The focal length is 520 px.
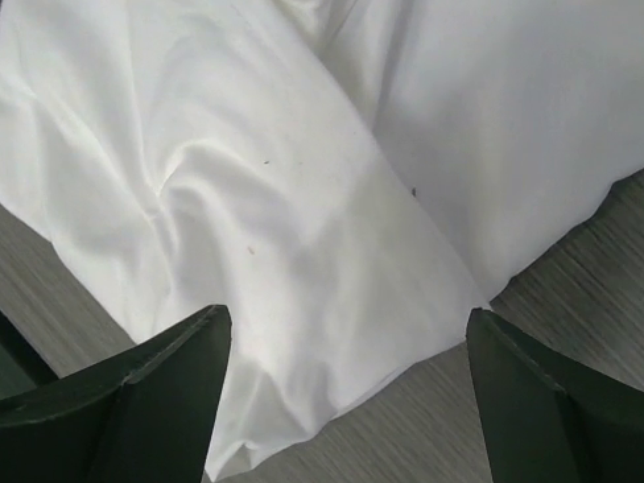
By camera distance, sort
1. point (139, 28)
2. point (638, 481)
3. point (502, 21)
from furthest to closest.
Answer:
point (139, 28)
point (502, 21)
point (638, 481)

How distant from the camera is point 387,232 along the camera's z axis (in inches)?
6.27

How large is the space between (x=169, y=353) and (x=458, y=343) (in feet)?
0.314

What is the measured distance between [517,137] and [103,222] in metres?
0.158

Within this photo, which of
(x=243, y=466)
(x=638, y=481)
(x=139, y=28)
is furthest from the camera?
(x=243, y=466)

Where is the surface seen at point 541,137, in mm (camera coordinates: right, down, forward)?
(65, -31, 150)

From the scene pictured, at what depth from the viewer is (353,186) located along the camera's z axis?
0.521ft

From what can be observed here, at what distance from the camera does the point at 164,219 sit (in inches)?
7.61

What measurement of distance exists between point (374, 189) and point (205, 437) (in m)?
0.083

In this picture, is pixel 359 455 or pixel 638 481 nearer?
pixel 638 481

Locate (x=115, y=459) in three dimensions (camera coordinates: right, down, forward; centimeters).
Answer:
(-3.2, 3.4, 8.1)

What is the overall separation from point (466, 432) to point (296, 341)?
0.073 meters

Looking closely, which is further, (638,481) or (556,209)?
(556,209)

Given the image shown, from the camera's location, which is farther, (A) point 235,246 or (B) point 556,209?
(A) point 235,246

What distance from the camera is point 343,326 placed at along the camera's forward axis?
173 millimetres

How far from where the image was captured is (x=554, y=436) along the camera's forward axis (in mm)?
83

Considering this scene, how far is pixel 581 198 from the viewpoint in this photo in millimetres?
149

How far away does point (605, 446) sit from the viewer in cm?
6.5

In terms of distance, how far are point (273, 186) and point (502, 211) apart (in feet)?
0.239

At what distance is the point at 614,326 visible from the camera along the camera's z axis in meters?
0.156

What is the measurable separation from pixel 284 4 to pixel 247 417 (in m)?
0.141

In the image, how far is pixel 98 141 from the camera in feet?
0.664

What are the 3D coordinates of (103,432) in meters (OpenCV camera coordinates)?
(-0.032, 0.028, 0.078)
